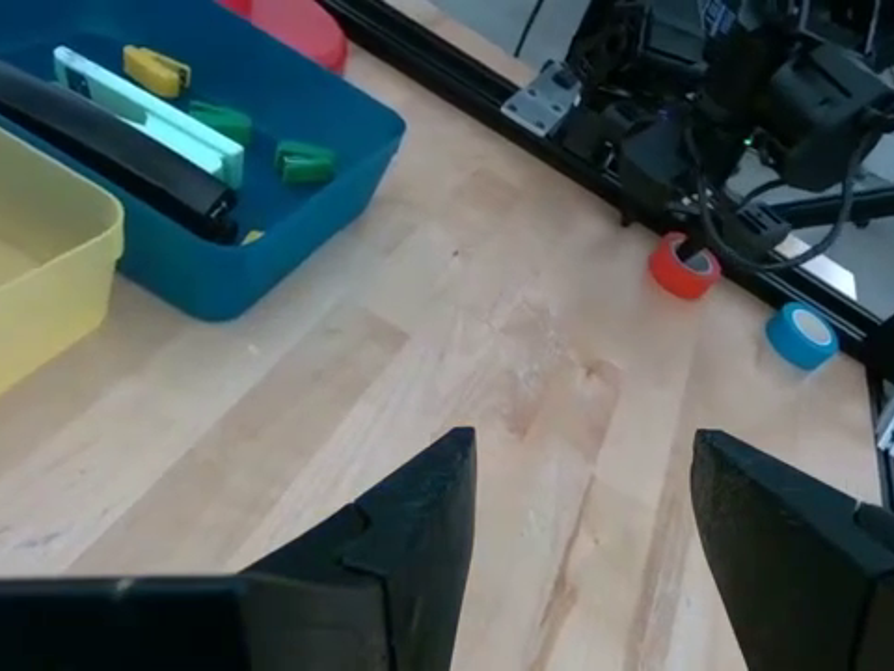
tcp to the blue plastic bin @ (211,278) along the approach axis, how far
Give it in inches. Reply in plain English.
The blue plastic bin @ (211,278) lies ahead of the gripper tips, along the gripper axis, by 7.6in.

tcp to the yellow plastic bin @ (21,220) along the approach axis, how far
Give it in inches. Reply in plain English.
The yellow plastic bin @ (21,220) lies ahead of the gripper tips, along the gripper axis, by 7.9in.

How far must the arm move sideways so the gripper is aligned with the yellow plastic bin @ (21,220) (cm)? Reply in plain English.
With respect to the gripper tips, the lateral displacement of the yellow plastic bin @ (21,220) is 26.0cm to the left.

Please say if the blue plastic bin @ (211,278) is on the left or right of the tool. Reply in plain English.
Measured against the claw, the blue plastic bin @ (211,278) lies left.

